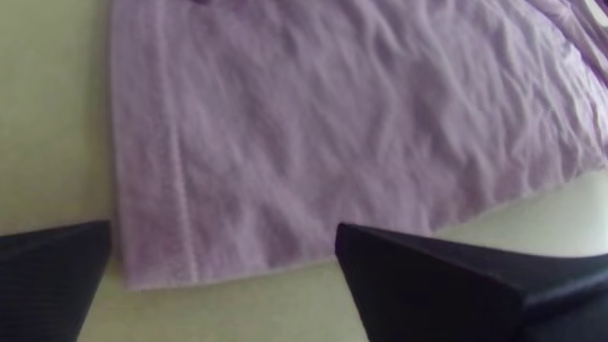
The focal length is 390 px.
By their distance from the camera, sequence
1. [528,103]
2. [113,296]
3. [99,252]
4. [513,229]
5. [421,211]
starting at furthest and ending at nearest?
[528,103]
[513,229]
[421,211]
[113,296]
[99,252]

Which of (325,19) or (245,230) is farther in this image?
(325,19)

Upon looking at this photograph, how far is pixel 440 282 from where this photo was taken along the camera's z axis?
2.57 inches

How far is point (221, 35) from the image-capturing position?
168 millimetres

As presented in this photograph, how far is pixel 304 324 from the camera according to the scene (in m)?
0.14

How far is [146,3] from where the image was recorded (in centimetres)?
15.9

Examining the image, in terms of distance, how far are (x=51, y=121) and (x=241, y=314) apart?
104mm

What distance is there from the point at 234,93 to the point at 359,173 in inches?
2.53

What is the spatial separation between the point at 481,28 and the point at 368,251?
22.5 cm

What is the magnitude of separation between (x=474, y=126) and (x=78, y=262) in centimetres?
20.5

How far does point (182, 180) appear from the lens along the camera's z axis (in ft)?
0.46

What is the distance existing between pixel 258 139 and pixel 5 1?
0.14 meters

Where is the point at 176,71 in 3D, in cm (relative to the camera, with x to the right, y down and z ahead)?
(-5.3, -4.2, 15.4)

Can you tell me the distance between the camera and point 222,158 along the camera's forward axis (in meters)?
0.15

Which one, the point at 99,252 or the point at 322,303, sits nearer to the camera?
the point at 99,252

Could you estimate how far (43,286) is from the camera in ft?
0.21

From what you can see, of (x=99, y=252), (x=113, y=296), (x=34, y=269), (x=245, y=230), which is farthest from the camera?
(x=245, y=230)

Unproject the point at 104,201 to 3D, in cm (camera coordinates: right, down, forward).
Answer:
(-7.1, 1.2, 12.7)

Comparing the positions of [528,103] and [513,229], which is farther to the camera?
[528,103]

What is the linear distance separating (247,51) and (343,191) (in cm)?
7.6

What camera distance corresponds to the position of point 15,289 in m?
0.06

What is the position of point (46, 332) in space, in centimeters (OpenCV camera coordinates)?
(-5.3, 3.7, 6.6)

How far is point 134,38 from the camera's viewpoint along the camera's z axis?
0.15m
